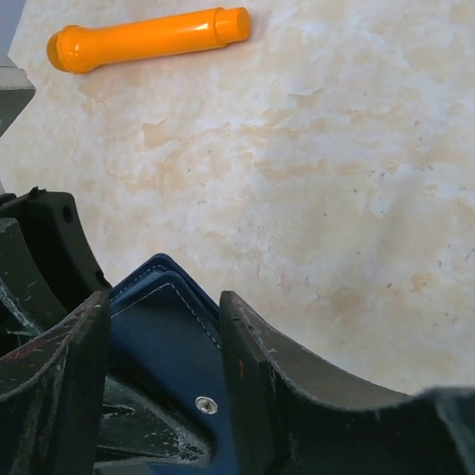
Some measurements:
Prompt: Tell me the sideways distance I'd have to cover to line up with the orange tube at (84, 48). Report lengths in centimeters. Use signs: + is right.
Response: -8.9

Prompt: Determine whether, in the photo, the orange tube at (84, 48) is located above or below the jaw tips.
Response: above

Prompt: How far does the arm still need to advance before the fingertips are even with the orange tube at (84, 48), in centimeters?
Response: 34.9

